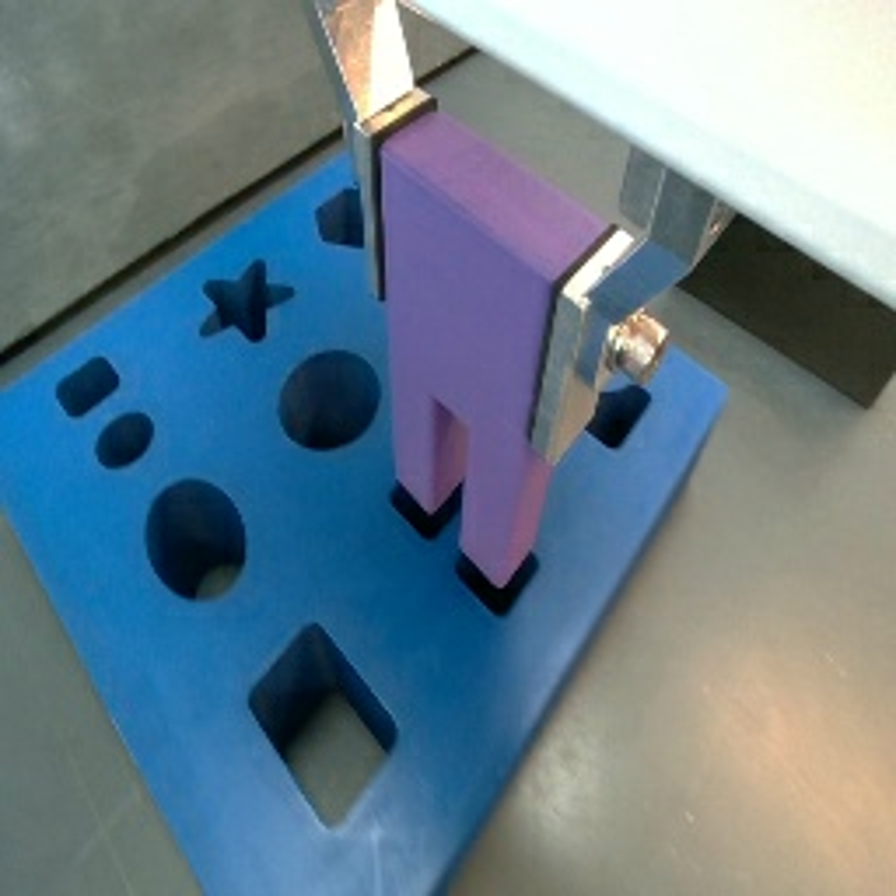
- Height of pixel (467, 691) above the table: 49 millimetres
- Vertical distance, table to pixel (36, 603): 0 millimetres
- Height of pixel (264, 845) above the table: 49 millimetres
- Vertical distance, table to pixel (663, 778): 0 millimetres
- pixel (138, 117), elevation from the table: 48 millimetres
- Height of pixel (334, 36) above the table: 163 millimetres
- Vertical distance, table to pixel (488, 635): 49 millimetres
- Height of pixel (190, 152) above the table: 28 millimetres
